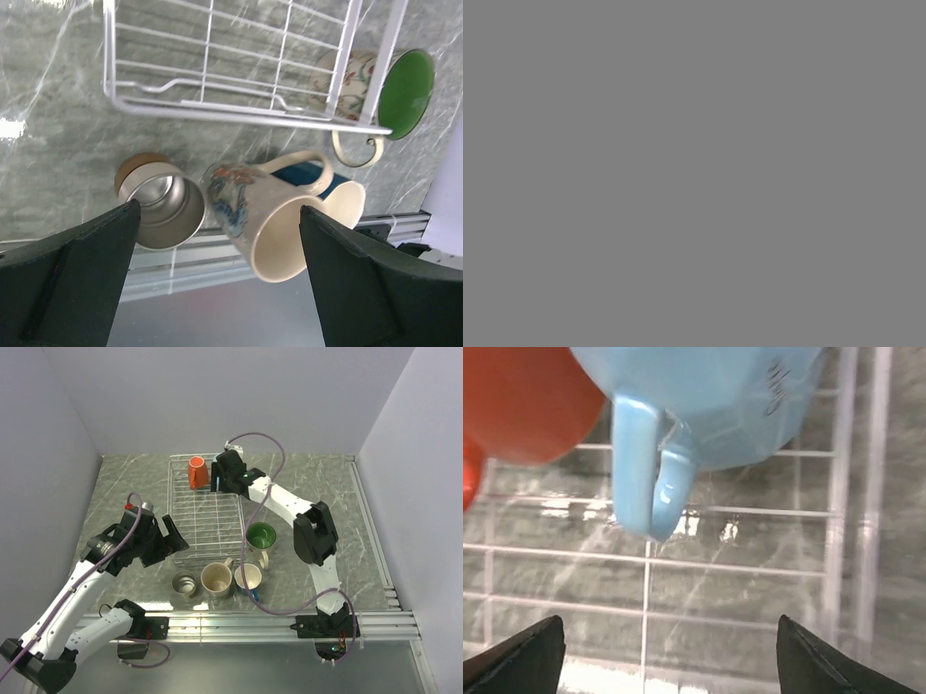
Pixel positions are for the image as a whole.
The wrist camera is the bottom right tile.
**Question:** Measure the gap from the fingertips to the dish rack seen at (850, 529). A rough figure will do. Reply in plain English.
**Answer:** 135 mm in a straight line.

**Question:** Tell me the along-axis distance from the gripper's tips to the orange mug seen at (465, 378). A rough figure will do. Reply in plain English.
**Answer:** Roughly 64 mm ahead of the tips.

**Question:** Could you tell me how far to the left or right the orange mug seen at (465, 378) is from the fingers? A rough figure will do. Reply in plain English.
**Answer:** Probably 68 mm left.

